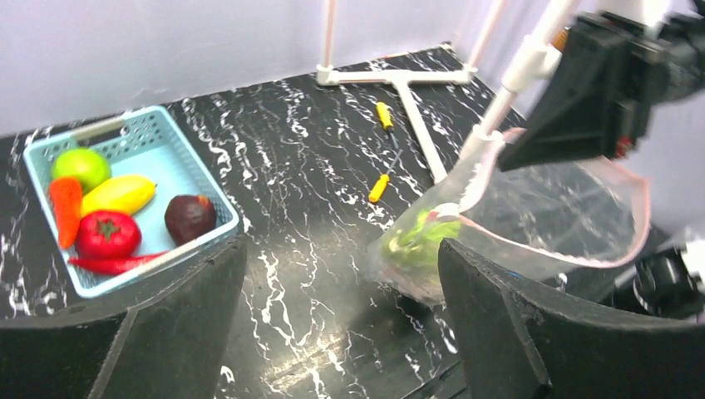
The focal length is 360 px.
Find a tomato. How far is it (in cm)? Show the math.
Position in the image: (109, 238)
Edges: (107, 210), (107, 258)
Size in pixels = 258 - 210 = 48 px
Real size ≈ 6.8 cm
Depth = focal length · real size / size in pixels = 360 · 6.8 / 48 = 51.0 cm
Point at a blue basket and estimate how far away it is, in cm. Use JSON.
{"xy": [148, 150], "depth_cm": 65.8}
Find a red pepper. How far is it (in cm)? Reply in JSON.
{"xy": [106, 266], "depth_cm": 47.1}
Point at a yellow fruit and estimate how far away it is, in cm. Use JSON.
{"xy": [123, 194], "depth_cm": 54.9}
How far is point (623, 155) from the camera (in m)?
0.282
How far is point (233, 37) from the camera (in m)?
0.731
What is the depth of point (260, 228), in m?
0.604
